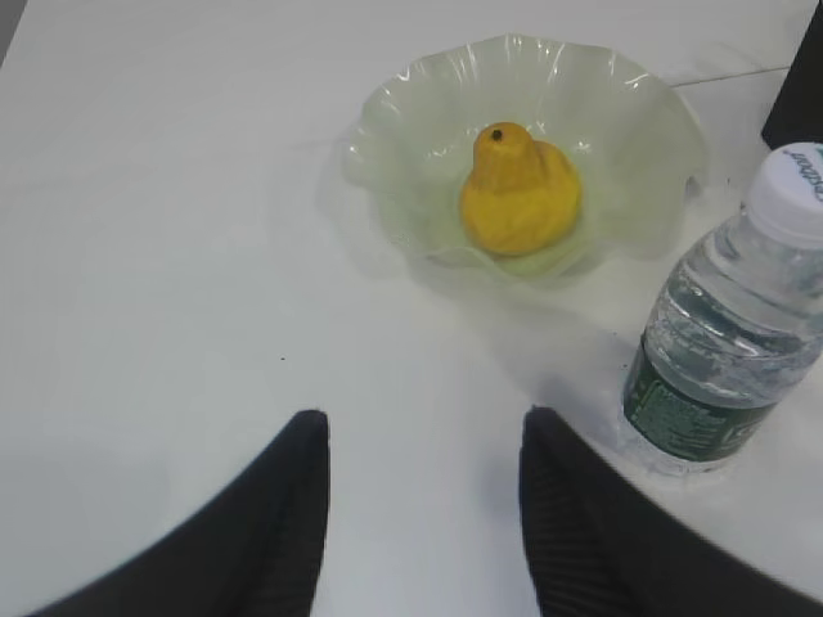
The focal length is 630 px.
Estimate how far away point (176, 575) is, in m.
0.068
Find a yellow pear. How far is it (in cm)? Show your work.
Location: (520, 192)
Edge pixels: (505, 256), (537, 141)
Size in the image = sqrt((537 - 505)^2 + (256 - 141)^2) = 119 px
Real size: about 7.1 cm
Depth = focal length * real size / size in the image = 630 * 7.1 / 119 = 37.6 cm
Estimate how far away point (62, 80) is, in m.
0.570
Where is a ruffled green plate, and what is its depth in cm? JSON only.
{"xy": [385, 117], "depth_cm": 43.5}
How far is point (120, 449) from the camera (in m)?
0.352
